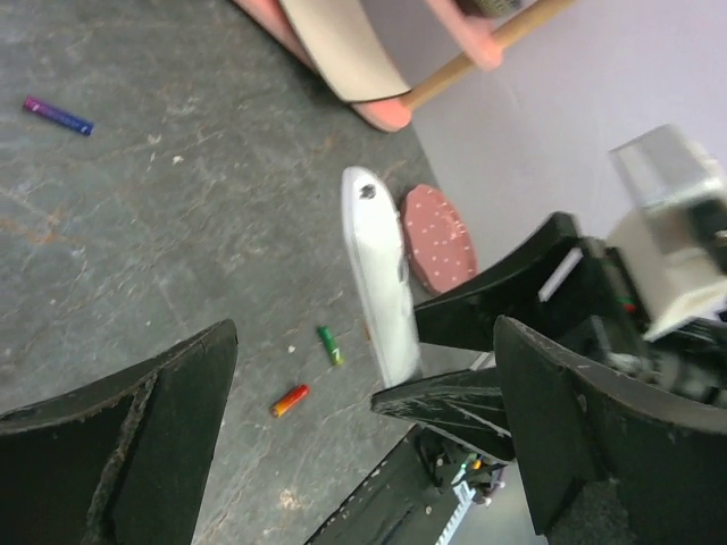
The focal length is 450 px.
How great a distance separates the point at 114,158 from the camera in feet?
1.16

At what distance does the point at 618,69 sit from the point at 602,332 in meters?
0.64

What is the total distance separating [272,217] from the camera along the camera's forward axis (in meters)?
0.47

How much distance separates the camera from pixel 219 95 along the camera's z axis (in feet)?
1.52

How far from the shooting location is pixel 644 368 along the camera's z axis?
0.17 m

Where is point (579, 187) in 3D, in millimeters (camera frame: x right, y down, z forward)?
(339, -139, 718)

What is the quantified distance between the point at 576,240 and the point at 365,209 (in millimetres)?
114

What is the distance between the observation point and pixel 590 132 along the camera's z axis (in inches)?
27.20

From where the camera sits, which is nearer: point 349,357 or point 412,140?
point 349,357

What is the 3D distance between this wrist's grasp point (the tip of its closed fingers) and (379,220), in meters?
0.04

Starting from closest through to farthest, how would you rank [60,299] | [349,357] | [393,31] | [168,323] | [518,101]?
[60,299], [168,323], [349,357], [518,101], [393,31]

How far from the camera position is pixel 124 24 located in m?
0.40

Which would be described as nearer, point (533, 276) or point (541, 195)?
point (533, 276)

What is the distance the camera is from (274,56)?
55.6cm

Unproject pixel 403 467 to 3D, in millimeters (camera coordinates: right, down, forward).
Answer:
(37, 213, 488)

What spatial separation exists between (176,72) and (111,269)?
0.724 feet

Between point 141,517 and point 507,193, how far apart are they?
30.35 inches

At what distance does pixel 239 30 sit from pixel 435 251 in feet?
1.30

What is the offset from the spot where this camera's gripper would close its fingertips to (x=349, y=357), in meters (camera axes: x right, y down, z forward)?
(-0.021, 0.071, 0.336)

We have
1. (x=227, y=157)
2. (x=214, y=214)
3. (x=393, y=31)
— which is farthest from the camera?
(x=393, y=31)

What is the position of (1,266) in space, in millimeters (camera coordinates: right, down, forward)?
(-230, -5, 275)

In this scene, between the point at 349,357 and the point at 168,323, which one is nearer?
the point at 168,323

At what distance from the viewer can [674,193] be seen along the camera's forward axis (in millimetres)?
151

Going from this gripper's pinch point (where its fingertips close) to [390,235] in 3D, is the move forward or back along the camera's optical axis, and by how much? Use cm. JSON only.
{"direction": "forward", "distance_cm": 2.2}

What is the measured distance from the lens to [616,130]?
2.207ft

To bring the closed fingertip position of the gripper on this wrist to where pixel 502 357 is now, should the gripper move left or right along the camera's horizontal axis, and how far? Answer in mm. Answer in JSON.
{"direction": "right", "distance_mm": 44}

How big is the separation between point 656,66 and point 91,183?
72.2 cm
